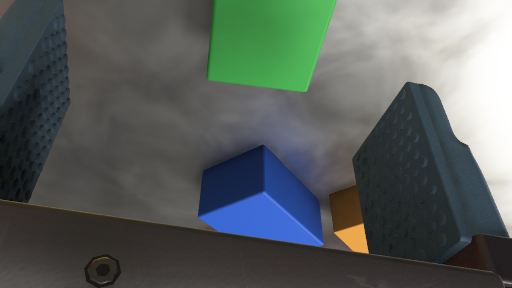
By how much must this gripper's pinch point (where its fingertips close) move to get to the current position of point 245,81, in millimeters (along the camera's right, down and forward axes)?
(1, -17, 97)

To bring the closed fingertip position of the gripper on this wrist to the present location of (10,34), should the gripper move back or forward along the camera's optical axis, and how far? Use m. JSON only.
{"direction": "back", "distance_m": 0.037}

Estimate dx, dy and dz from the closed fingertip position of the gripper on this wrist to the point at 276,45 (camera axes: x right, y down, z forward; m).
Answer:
(0.017, -0.032, 0.080)

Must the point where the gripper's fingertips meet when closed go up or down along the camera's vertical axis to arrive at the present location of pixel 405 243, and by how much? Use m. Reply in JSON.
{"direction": "down", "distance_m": 0.041}

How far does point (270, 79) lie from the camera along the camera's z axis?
22.7 cm

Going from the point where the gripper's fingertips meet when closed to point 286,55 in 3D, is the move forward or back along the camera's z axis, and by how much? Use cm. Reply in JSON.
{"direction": "forward", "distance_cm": 8.5}

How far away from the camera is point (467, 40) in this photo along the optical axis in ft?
0.836

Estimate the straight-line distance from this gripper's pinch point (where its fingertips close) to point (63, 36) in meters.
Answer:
0.048

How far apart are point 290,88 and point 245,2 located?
0.056m

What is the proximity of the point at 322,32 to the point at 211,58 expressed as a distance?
56mm

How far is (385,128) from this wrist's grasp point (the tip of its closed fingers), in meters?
0.048

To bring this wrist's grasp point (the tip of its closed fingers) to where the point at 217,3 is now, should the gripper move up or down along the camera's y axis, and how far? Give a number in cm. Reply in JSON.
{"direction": "up", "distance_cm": 4.8}

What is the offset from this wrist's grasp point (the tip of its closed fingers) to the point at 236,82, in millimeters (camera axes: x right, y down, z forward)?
(-3, -17, 98)

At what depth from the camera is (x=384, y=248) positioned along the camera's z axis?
0.392ft

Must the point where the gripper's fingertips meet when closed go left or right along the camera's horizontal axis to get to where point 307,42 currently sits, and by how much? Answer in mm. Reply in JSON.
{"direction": "right", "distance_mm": 32}

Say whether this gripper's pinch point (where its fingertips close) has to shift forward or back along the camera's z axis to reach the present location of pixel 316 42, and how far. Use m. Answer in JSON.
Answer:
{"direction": "forward", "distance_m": 0.079}

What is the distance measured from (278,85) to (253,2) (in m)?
0.050

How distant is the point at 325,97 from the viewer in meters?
0.289

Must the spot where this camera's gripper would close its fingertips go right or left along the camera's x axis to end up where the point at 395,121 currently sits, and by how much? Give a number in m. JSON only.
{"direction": "right", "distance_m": 0.048}

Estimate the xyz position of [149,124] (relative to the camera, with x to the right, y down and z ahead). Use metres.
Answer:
(-0.077, -0.014, 0.310)
